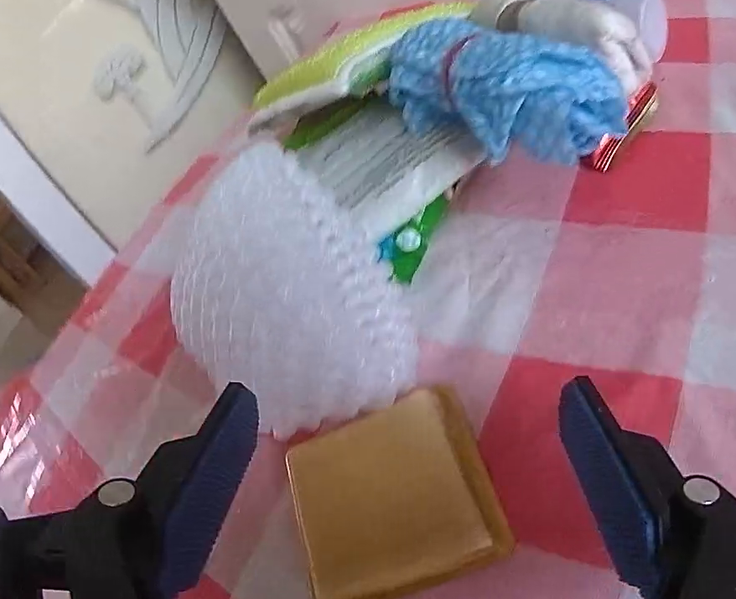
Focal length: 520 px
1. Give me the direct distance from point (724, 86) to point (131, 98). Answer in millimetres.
Roughly 621 mm.
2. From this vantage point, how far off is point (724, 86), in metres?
0.179 m from the camera.
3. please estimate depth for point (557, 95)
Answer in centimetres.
Around 13.3 cm.
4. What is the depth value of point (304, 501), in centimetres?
I'd say 15.3 cm.
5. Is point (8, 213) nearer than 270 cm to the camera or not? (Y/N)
Y
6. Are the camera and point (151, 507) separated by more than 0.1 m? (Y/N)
N
